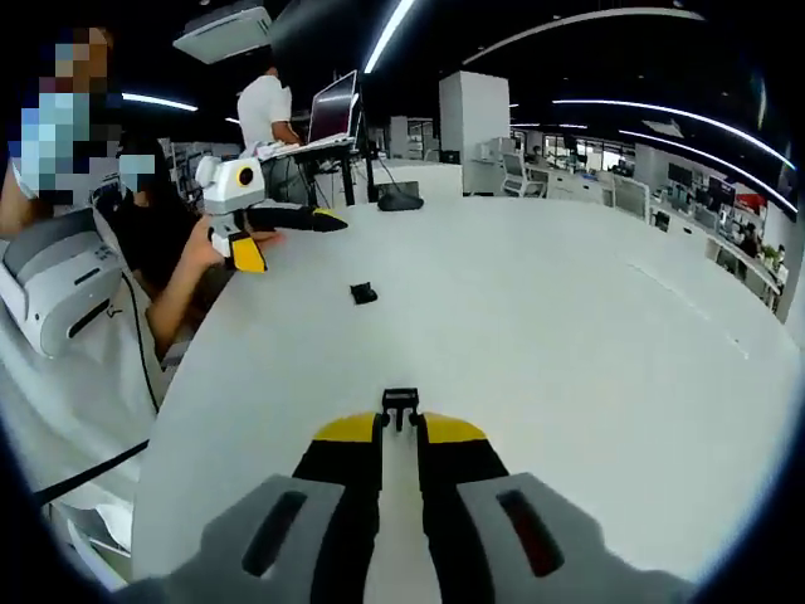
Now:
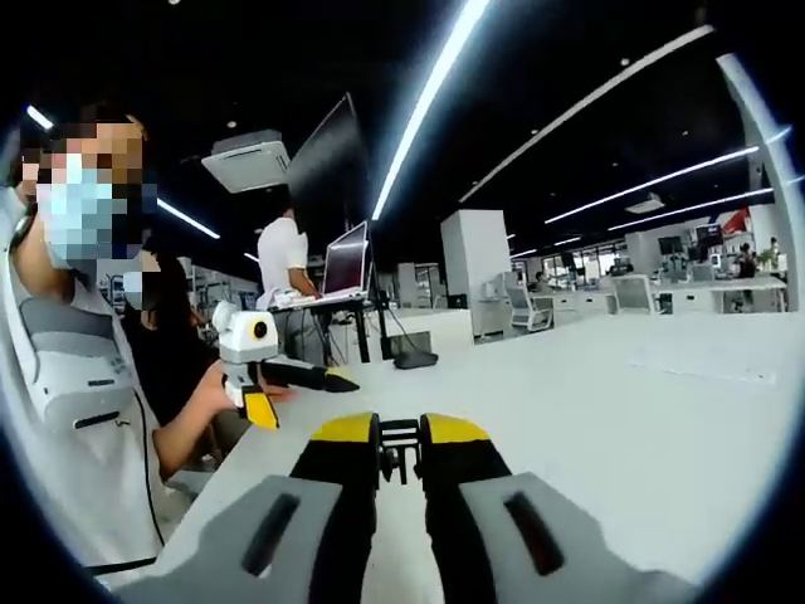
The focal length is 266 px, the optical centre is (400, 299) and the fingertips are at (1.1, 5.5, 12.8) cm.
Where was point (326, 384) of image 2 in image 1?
[314, 224]
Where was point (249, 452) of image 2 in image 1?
[237, 301]
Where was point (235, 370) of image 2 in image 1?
[221, 221]
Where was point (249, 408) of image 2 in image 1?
[236, 255]
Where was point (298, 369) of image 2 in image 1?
[286, 211]
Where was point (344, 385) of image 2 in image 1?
[331, 224]
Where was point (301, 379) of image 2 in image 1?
[288, 221]
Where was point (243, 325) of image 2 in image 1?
[228, 174]
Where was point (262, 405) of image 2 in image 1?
[249, 250]
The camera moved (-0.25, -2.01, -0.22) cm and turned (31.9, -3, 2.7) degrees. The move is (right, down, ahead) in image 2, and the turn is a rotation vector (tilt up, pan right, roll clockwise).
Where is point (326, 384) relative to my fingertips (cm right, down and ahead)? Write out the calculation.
In image 1: (314, 224)
Lens distortion: small
Without the rotation = (314, 224) rotated by (-31.9, 3, -2.7) degrees = (329, 380)
Shift in y = 380 - 384 = -4 px, too small to triangulate
Depth ~ 34.3 cm
Right of the camera ~ -10.2 cm
Down from the camera ~ 11.6 cm
From the fingertips = (right, down, depth) - fingertips = (-10.2, 11.6, 34.3) - (1.1, 5.5, 12.8) = (-11.3, 6.1, 21.5) cm
Is that point where the fingertips would close? no
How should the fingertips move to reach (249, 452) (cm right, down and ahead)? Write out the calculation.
In image 1: (237, 301)
Lens distortion: too large to triangulate
Depth ~ 22.0 cm
Right of the camera ~ -16.4 cm
Down from the camera ~ 16.6 cm
From the fingertips = (right, down, depth) - fingertips = (-16.4, 16.6, 22.0) - (1.1, 5.5, 12.8) = (-17.5, 11.1, 9.2) cm
Is that point where the fingertips would close? no
